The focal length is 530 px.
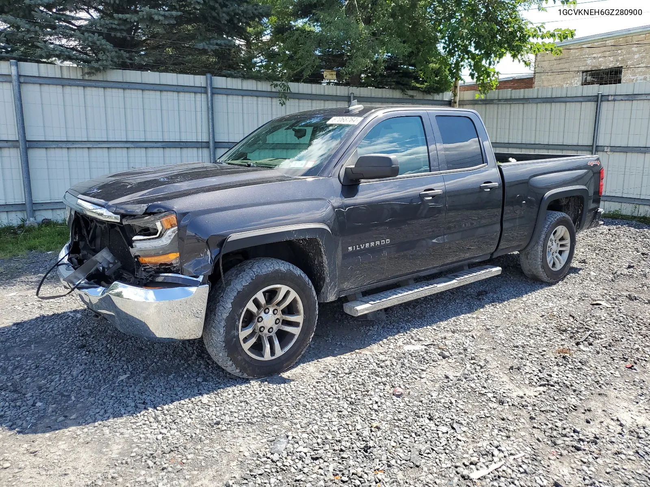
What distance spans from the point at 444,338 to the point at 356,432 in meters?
1.72

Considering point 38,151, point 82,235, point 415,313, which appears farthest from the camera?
point 38,151

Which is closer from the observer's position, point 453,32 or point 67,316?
point 67,316

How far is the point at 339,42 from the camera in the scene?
36.2 ft

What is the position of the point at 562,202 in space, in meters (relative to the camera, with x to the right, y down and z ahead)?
(2.89, -0.50, 6.43)

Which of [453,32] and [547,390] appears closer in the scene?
[547,390]

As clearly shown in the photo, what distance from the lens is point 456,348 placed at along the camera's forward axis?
4.46m

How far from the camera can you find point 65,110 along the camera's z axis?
8898mm

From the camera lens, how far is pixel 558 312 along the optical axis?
17.5ft

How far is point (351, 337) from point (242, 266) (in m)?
1.41

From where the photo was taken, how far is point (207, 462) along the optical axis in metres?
2.92

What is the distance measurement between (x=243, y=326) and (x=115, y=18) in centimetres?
838

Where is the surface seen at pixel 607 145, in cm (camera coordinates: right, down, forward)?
(583, -203, 1091)

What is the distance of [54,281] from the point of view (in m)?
6.40

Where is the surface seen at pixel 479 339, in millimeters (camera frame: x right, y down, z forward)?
(1369, 848, 4664)

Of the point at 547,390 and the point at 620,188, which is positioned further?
the point at 620,188

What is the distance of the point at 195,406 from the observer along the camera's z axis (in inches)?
137

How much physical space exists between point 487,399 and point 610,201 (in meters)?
8.92

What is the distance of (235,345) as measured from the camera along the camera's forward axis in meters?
3.68

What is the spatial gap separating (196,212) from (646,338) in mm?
4031

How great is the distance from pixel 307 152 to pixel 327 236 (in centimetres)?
83

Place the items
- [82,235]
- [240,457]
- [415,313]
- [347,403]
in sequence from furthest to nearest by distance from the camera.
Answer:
[415,313] → [82,235] → [347,403] → [240,457]

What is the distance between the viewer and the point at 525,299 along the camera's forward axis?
18.9 feet
